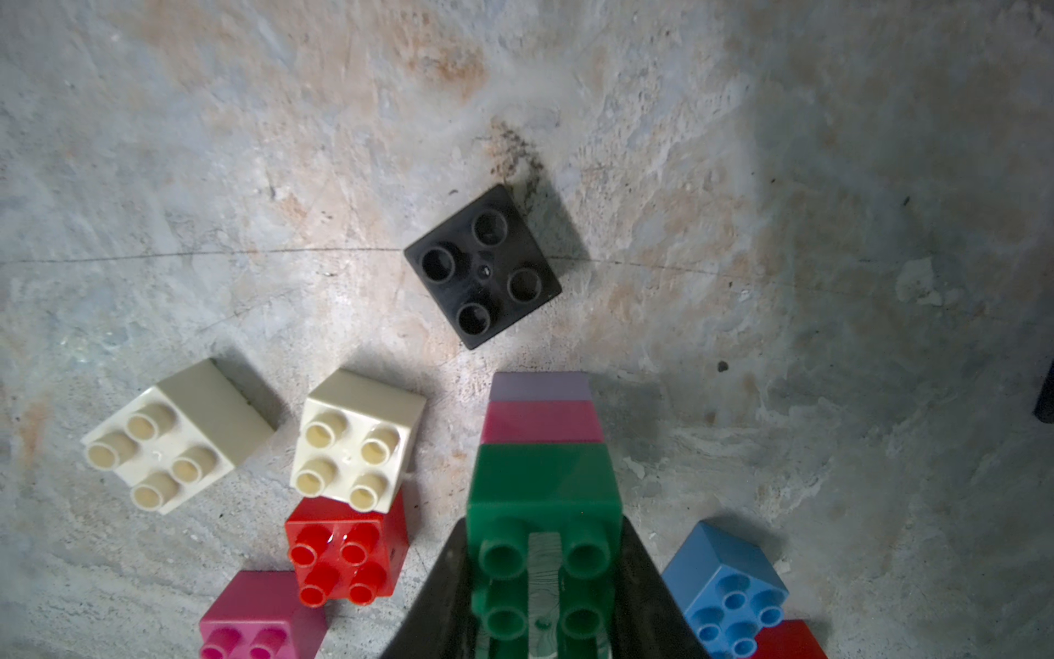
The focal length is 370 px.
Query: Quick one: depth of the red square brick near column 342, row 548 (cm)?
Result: 11.8
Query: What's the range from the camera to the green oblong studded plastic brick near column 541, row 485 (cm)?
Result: 7.7
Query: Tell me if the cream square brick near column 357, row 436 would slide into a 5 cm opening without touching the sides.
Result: yes
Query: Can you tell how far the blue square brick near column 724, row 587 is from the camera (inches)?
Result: 5.1
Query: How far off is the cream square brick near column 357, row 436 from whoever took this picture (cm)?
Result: 11.1
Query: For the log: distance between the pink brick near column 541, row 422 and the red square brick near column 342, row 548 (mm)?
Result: 79
